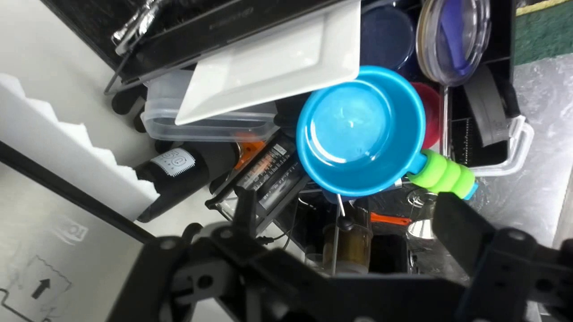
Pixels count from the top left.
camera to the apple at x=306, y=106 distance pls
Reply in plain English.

The camera can't see the apple from here.

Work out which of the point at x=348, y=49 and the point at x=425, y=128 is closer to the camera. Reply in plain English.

Between the point at x=348, y=49 and the point at x=425, y=128, the one closer to the camera is the point at x=348, y=49.

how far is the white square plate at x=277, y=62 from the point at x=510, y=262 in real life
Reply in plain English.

The direct distance between the point at x=510, y=262 and the white square plate at x=277, y=62 works out to 10.0 inches.

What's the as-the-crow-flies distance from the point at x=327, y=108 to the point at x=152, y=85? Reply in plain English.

Straight-line distance, the point at x=327, y=108 to the point at x=152, y=85: 8.8 inches.

